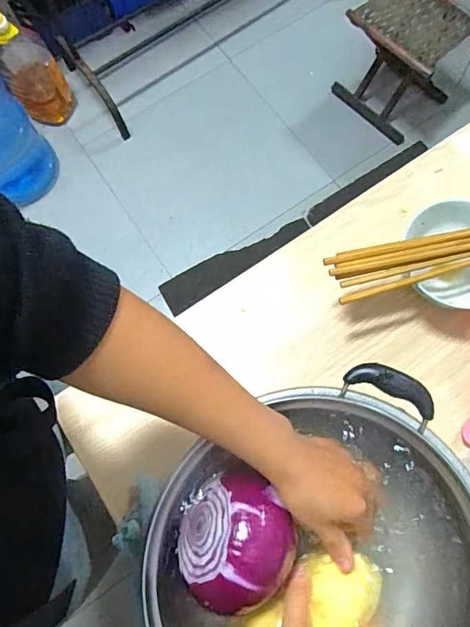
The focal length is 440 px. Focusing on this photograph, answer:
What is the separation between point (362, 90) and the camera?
1.441 meters

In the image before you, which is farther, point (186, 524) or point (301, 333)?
point (301, 333)

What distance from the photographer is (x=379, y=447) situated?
395 mm

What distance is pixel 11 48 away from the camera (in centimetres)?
134.4

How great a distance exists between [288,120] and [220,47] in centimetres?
34.3

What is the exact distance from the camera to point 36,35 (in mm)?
1380

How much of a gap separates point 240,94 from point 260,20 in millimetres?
303

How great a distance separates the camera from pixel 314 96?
1494 millimetres

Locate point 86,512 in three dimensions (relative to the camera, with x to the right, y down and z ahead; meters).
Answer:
(-0.185, 0.250, 0.566)

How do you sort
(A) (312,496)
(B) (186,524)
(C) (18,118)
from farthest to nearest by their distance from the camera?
1. (C) (18,118)
2. (B) (186,524)
3. (A) (312,496)

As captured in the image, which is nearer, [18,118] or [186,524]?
[186,524]

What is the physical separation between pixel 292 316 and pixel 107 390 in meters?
0.285

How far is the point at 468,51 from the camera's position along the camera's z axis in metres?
1.245

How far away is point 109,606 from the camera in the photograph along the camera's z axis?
1.142 meters

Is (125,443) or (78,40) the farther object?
(78,40)

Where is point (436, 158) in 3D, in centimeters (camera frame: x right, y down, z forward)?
(26.2, -20.1, 56.6)

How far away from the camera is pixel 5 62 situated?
4.460ft

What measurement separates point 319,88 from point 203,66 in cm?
40.1

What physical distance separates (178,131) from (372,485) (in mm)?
1437

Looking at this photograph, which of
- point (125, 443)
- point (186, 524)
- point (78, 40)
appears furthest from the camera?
point (78, 40)

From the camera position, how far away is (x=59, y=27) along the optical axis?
143.7cm

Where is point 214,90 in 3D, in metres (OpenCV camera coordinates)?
(-0.070, -0.764, 1.534)

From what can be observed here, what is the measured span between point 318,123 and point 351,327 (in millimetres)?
1171
